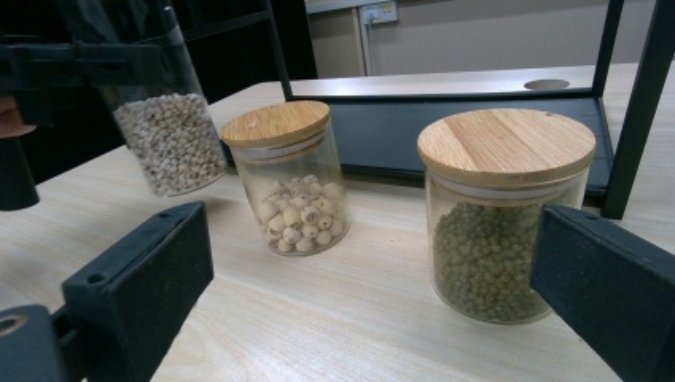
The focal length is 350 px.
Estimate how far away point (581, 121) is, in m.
0.335
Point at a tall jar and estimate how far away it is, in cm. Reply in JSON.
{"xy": [279, 140], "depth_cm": 19.1}
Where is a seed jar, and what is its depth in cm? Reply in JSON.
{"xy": [128, 31], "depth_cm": 22.8}
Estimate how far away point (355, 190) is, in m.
0.307
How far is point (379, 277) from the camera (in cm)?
21.0
